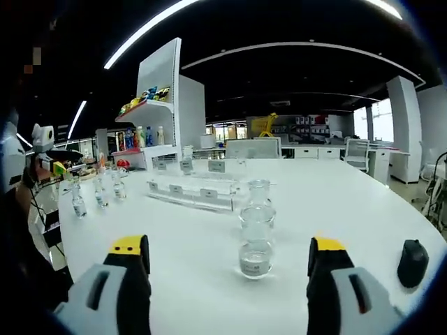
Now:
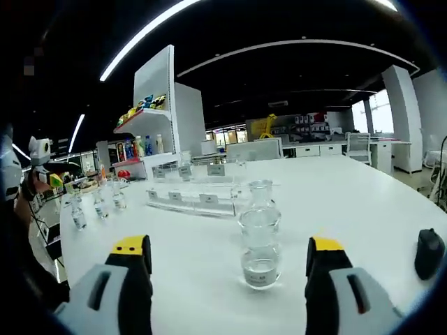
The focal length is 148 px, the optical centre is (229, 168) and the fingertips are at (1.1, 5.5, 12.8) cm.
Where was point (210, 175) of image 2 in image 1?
[211, 171]
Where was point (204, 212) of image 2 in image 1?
[203, 206]
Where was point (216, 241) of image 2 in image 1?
[214, 233]
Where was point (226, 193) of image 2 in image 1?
[226, 189]
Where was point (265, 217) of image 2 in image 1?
[263, 214]
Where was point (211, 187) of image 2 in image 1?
[212, 182]
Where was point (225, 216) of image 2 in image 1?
[223, 211]
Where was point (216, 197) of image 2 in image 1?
[215, 192]
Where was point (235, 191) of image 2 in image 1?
[234, 188]
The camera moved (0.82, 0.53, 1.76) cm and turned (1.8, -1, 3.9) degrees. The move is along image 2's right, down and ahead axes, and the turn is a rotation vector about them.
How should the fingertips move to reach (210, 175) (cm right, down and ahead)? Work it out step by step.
In image 1: (211, 171)
Lens distortion: small
With the camera's turn undone = (211, 171) rotated by (-1.8, 1, -3.9) degrees = (214, 177)
Shift in x = 214 - 210 = 4 px, too small to triangulate
Estimated depth ≈ 38.3 cm
Right of the camera ≈ -4.9 cm
Down from the camera ≈ 2.0 cm
Offset = (right, down, depth) - fingertips = (-4.9, 2.0, 38.3) - (1.1, 5.5, 12.8) = (-6.0, -3.5, 25.5) cm
Between the fingers? no
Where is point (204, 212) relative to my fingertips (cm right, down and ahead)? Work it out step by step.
In image 1: (203, 206)
Lens distortion: small
With the camera's turn undone = (203, 206) rotated by (-1.8, 1, -3.9) degrees = (208, 212)
Shift in x = 208 - 204 = 4 px, too small to triangulate
Estimated depth ≈ 34.7 cm
Right of the camera ≈ -6.2 cm
Down from the camera ≈ 10.9 cm
Offset = (right, down, depth) - fingertips = (-6.2, 10.9, 34.7) - (1.1, 5.5, 12.8) = (-7.3, 5.4, 21.9) cm
Between the fingers? no
